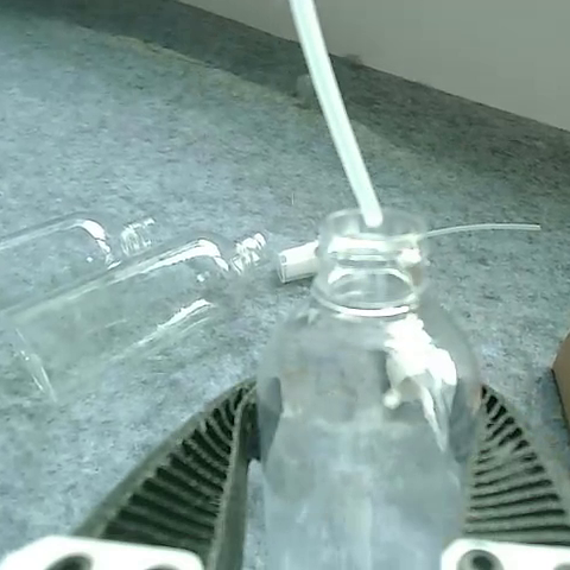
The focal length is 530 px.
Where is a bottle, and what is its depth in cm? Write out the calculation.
Location: (173, 290)
Opposite edges: (22, 360), (265, 258)
Size in pixels = sqrt((265 - 22)^2 + (360 - 258)^2) = 264 px
Physical size ≈ 12.0 cm
Depth = focal length * physical size / size in pixels = 530 * 12.0 / 264 = 24.1 cm
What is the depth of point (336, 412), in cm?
10.1
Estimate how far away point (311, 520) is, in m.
0.106
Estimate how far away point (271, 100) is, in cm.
40.9
